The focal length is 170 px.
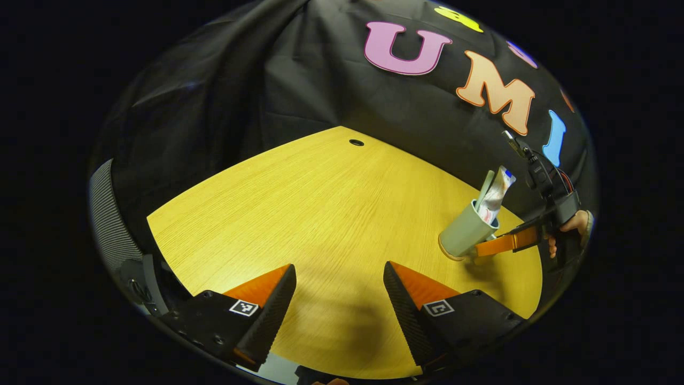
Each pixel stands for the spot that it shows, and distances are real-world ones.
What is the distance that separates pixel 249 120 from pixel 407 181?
0.70 metres

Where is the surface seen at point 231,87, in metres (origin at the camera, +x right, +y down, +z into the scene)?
(-0.427, -0.479, 0.422)

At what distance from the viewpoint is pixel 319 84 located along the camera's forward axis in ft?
1.71

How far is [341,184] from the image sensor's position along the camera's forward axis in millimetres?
367

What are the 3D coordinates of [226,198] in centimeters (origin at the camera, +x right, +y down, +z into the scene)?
(-21.0, 0.3, 25.9)

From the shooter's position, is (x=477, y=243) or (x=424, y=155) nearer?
(x=477, y=243)

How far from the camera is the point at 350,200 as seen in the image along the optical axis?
1.107ft

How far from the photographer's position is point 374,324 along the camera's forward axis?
161mm

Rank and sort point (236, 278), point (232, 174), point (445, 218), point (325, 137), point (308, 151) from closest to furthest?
point (236, 278)
point (232, 174)
point (445, 218)
point (308, 151)
point (325, 137)

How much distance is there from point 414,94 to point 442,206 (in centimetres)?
42.7

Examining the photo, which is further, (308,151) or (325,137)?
(325,137)

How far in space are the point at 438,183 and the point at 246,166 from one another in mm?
555

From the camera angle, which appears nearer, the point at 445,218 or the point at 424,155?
the point at 445,218

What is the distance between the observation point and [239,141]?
63.5cm

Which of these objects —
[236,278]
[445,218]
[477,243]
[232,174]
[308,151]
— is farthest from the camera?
[308,151]

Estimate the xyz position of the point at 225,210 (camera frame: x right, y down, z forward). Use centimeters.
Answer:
(-19.6, 2.6, 24.0)

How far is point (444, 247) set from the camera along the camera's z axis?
281 mm

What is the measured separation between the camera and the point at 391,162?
1.670 ft

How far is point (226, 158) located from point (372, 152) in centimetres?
61.9

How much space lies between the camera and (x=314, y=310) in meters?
0.17

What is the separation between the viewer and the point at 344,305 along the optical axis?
0.594ft

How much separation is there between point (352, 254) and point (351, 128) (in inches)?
22.43

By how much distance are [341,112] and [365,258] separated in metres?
0.60
